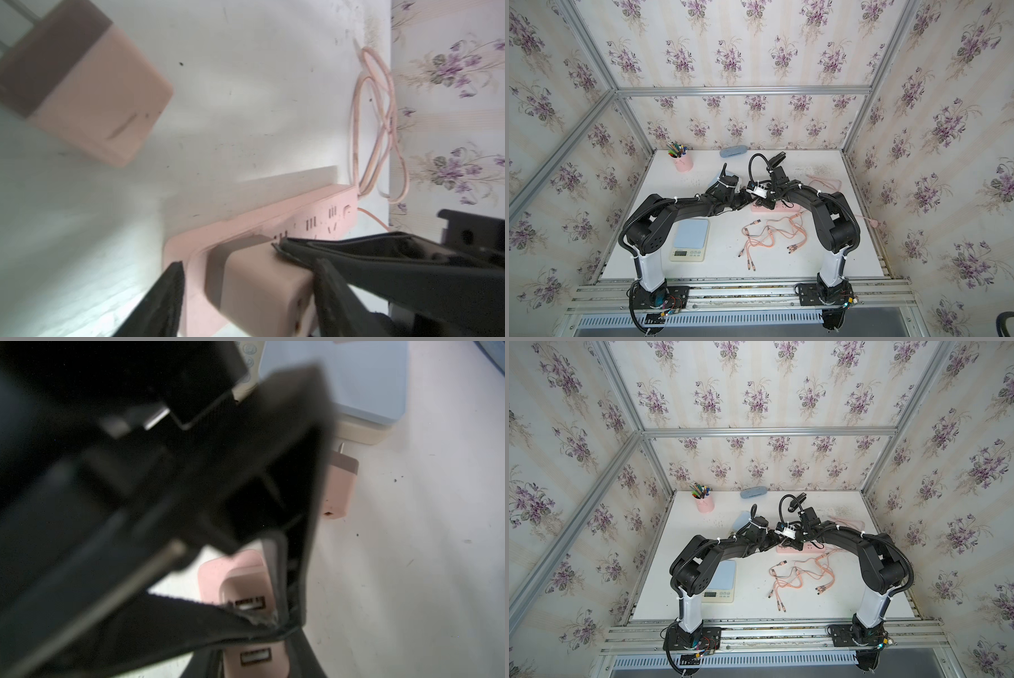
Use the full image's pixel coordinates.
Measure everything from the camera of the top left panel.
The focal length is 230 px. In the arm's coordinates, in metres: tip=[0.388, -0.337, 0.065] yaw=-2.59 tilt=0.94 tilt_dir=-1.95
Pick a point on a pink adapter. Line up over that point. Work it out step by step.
Pink adapter: at (259, 295)
Spot straight below the gripper: (246, 271)
Gap right in the picture ≈ -0.003 m
Gap up in the picture ≈ -0.004 m
Picture right, in the arm's axes = (cos(yaw), sin(yaw)) = (cos(-2.59), sin(-2.59)) = (-0.852, -0.524)
Picture up, in the arm's axes = (-sin(yaw), cos(yaw)) = (0.524, -0.852)
Move = gap right * picture right + gap up * picture up = -0.003 * (-0.852, -0.524) + (-0.004) * (0.524, -0.852) = (0.000, 0.005) m
Target = tip + move = (0.388, -0.337) + (0.000, 0.005) = (0.388, -0.332) m
Length of the move = sqrt(0.000^2 + 0.005^2) = 0.005 m
Lined up already (within 0.02 m)? 0.005 < 0.02, so yes
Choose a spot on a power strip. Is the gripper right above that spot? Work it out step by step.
Power strip: at (298, 218)
Spot straight below the gripper: (246, 271)
Gap right in the picture ≈ 0.077 m
Gap up in the picture ≈ 0.002 m
Picture right, in the arm's axes = (cos(yaw), sin(yaw)) = (cos(-2.59), sin(-2.59)) = (-0.852, -0.524)
Picture up, in the arm's axes = (-sin(yaw), cos(yaw)) = (0.524, -0.852)
Move = gap right * picture right + gap up * picture up = 0.077 * (-0.852, -0.524) + 0.002 * (0.524, -0.852) = (-0.065, -0.042) m
Target = tip + move = (0.388, -0.337) + (-0.065, -0.042) = (0.323, -0.379) m
Length of the move = sqrt((-0.065)^2 + (-0.042)^2) = 0.077 m
Lined up (within 0.02 m)? 0.077 >= 0.02, so no
